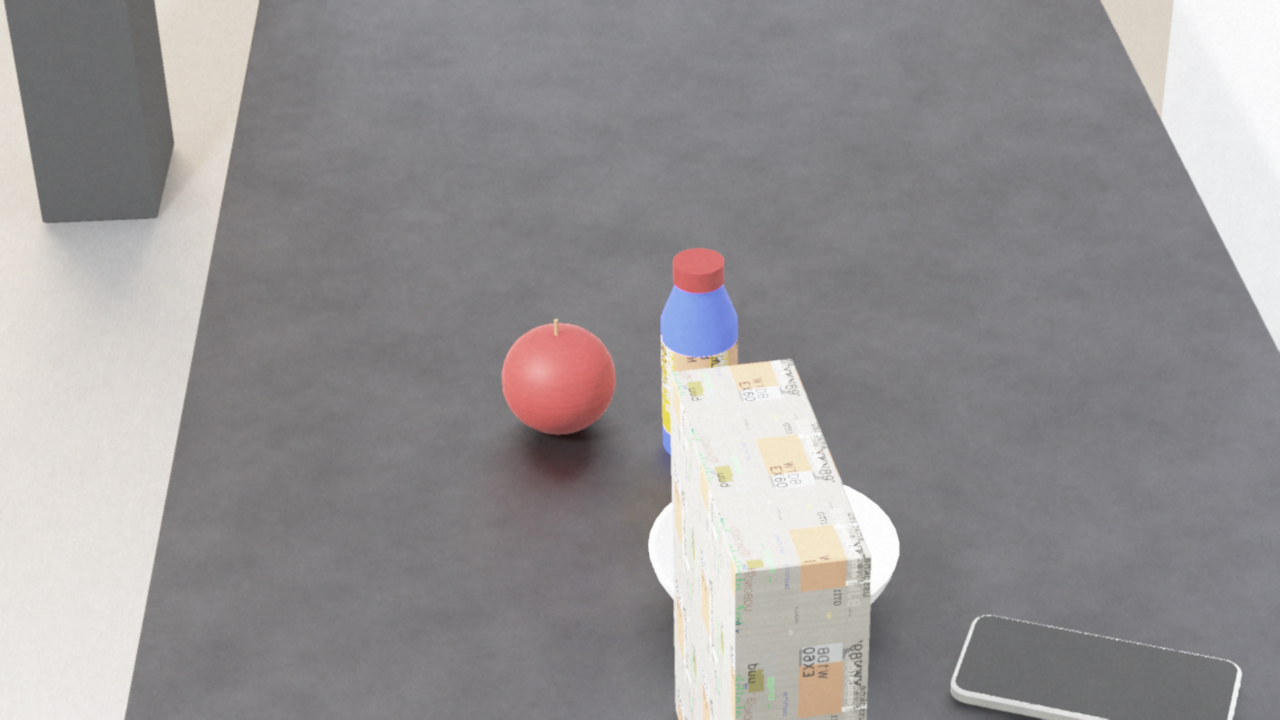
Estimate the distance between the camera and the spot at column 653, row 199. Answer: ~176 centimeters
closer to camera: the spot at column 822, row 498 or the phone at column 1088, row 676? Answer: the spot at column 822, row 498
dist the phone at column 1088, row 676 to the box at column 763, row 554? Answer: ~31 centimeters
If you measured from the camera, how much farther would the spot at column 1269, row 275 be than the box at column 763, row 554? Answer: ~100 centimeters
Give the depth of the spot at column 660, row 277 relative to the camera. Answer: ~167 centimeters
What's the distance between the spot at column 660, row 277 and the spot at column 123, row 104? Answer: ~147 centimeters
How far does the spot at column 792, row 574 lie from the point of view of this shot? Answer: ~105 centimeters
